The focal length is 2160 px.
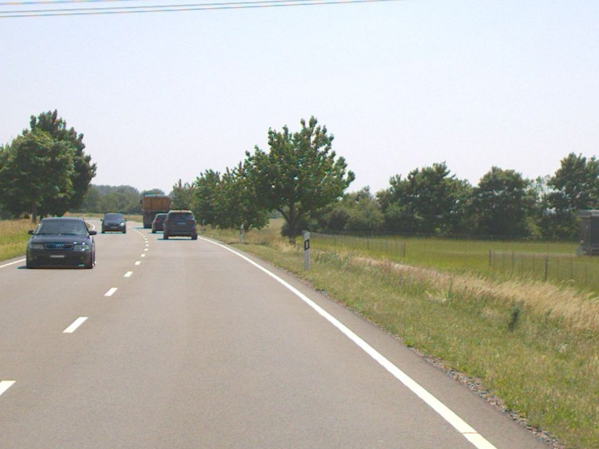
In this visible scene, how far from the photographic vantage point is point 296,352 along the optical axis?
23.1 m

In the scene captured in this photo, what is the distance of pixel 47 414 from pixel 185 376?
3563 millimetres

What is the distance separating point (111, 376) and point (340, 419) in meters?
4.34

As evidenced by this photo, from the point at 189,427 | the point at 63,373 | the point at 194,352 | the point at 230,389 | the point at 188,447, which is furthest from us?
the point at 194,352

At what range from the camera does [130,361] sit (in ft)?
70.3

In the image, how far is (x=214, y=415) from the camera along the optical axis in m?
16.1

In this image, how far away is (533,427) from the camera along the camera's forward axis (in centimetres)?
1538

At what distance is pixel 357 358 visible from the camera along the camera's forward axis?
871 inches

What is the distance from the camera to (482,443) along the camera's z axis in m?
14.3

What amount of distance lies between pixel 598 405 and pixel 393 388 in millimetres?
2081

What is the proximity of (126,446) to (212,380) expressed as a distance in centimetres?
526

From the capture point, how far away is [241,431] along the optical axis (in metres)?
14.9

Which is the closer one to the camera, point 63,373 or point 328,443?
point 328,443

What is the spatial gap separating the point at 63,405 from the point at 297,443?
3013mm

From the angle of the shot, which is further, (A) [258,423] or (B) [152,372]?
(B) [152,372]

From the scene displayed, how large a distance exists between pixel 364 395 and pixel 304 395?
498 mm

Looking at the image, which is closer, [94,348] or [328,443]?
[328,443]

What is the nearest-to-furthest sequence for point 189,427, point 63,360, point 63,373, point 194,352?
point 189,427, point 63,373, point 63,360, point 194,352

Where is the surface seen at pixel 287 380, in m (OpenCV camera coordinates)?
(-0.11, 1.38, 19.20)

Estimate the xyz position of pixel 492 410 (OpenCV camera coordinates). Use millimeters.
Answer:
(1489, 1432, 16683)

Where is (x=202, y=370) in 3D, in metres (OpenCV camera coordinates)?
(-0.92, 1.38, 20.49)

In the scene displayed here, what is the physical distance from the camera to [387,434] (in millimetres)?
14766

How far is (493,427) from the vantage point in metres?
15.3
